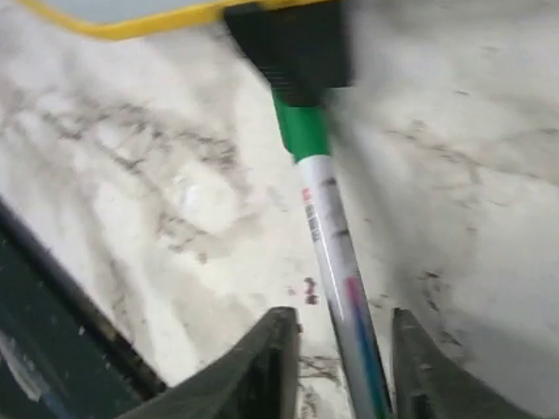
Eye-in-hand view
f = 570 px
Input: Which one is farther, camera-wise: the marker at (327, 232) or the spot at pixel (274, 218)?
Output: the spot at pixel (274, 218)
Input: Need depth of the spot at pixel (266, 397) from the camera.
Output: about 9.2 centimeters
Input: Along the viewing direction, how far away is the spot at pixel (500, 66)?
Output: about 13.5 centimeters
Input: Let me check the distance from the marker at (327, 232) to the spot at pixel (500, 66).
Output: about 6.0 centimeters
Input: Seen from the camera, which is farther off, the spot at pixel (541, 245) or the spot at pixel (56, 46)?
Output: the spot at pixel (56, 46)
